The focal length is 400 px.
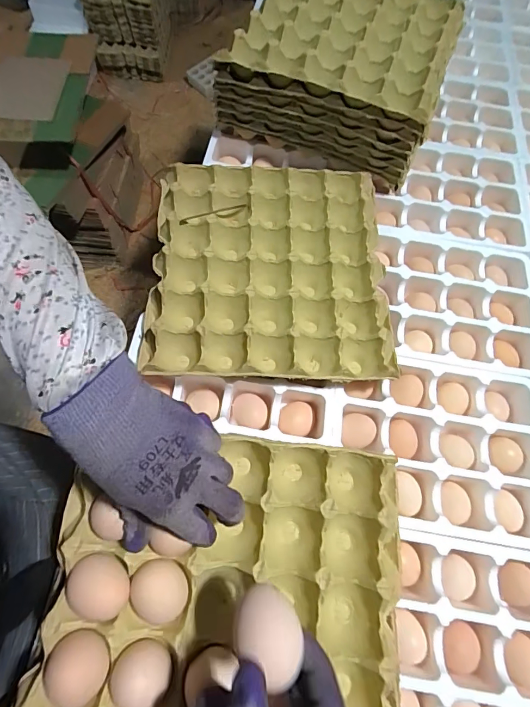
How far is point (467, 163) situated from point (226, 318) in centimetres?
47.3

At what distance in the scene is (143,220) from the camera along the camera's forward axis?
1.441m

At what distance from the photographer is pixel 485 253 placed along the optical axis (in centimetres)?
54.9

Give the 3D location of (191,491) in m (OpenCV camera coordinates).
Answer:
(-0.050, 0.090, 0.277)

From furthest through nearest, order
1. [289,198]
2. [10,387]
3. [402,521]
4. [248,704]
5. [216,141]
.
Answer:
1. [10,387]
2. [216,141]
3. [289,198]
4. [402,521]
5. [248,704]

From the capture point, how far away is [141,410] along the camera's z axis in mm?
276

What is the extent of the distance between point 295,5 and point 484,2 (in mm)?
535

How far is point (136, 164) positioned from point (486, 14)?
1179 mm

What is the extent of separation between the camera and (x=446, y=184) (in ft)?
1.971

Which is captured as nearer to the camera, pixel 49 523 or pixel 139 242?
pixel 49 523

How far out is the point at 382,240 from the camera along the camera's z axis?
0.560 metres

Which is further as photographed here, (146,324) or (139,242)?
(139,242)

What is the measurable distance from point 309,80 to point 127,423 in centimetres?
43.7

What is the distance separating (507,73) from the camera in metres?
0.683

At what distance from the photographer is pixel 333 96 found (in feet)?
1.492

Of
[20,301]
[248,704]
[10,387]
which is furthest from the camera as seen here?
[10,387]

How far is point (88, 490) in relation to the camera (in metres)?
0.341

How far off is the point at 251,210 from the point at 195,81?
1455 mm

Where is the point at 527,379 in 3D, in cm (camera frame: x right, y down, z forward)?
(31.5, 2.8, 49.1)

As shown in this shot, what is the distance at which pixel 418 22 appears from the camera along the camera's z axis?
1.656 feet

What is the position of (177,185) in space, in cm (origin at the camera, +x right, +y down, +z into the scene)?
(-11.4, -21.9, 49.3)

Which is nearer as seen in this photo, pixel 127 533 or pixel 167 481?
pixel 167 481

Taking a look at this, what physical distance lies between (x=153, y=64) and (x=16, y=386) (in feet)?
4.423
